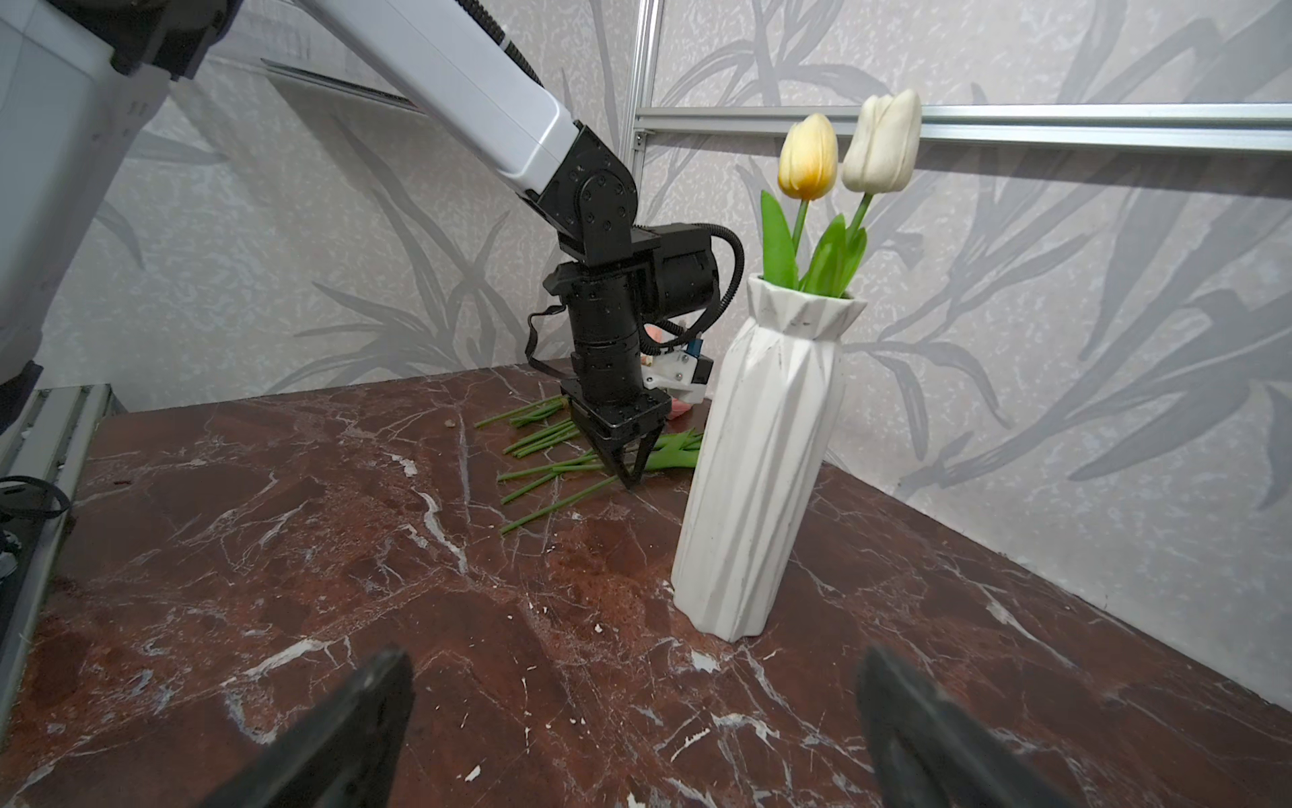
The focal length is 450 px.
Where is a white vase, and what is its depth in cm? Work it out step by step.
Position in the image: (778, 396)
Opposite edges: (717, 635), (803, 293)
Apparent size = sqrt((803 - 717)^2 + (635 - 293)^2) = 353 px
Real size ≈ 23.8 cm
Distance from the camera = focal length * real size / apparent size = 450 * 23.8 / 353 = 30.3 cm
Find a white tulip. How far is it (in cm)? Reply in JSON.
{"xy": [885, 141], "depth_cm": 22.3}
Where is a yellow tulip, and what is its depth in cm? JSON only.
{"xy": [809, 153], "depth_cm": 27.2}
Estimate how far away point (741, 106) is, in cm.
64.6
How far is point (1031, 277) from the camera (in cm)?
47.2
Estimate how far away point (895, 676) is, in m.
0.08
